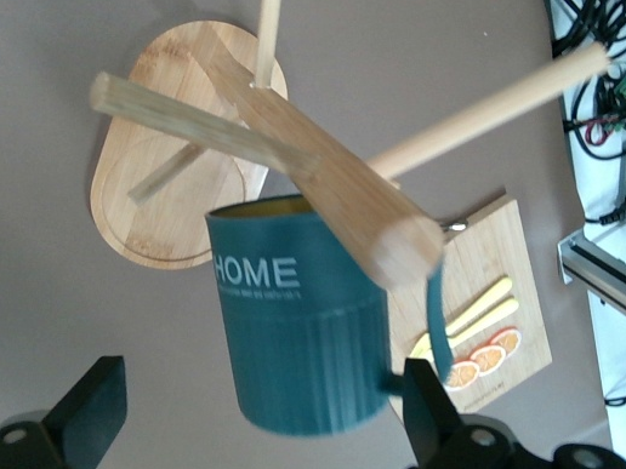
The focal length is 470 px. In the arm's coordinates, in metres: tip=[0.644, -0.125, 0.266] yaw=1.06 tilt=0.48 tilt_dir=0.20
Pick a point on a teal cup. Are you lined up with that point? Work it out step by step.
Teal cup: pixel (301, 331)
Spot straight below the gripper: (241, 324)
Offset right in the image: about 0.020 m
Offset up in the image: about 0.003 m
Image right, in the arm's axes = (cos(yaw), sin(yaw)) = (cos(1.06), sin(1.06)) = (0.489, 0.872)
Image up, in the arm's axes = (-sin(yaw), cos(yaw)) = (-0.872, 0.489)
Move = offset right * image right + offset up * image up = 0.020 * (0.489, 0.872) + 0.003 * (-0.872, 0.489) = (0.007, 0.019) m
Target = tip + move = (0.644, -0.125) + (0.007, 0.019) = (0.651, -0.106) m
Distance to move = sqrt(0.007^2 + 0.019^2) = 0.02025 m
Lined up (within 0.02 m)? 0.02025 >= 0.02, so no
